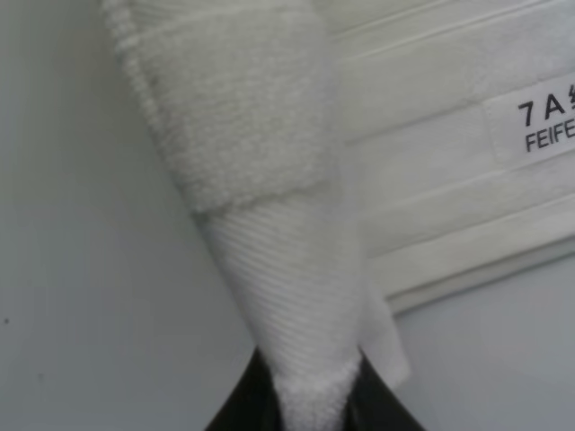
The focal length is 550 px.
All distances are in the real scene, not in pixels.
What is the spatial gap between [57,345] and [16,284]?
0.097 feet

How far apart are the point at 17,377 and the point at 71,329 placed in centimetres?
3.1

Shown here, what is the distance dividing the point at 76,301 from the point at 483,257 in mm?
167

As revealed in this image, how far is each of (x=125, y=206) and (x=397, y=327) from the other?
0.124 meters

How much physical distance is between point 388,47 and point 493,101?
47 millimetres

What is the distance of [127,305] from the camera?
22.3 centimetres

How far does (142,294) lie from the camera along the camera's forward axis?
223 millimetres

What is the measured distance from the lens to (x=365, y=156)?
21.3cm

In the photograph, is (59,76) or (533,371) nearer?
(59,76)

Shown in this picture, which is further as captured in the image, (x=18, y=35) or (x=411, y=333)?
(x=411, y=333)

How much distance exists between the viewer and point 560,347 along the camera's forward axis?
0.245 m

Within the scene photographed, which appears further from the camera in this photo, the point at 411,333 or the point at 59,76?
the point at 411,333

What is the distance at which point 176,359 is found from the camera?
230mm

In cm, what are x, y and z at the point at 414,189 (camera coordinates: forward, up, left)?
(21.9, 1.1, -5.0)

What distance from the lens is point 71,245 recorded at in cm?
21.6

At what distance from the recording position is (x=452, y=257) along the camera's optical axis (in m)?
0.226

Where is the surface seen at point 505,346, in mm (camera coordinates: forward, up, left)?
(242, -57, -95)

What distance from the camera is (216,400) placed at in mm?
235

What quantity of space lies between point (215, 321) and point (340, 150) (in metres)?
0.087

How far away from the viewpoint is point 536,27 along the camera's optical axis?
20.7 cm

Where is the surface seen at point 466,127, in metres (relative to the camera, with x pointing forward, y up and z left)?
(0.214, 0.035, -0.069)
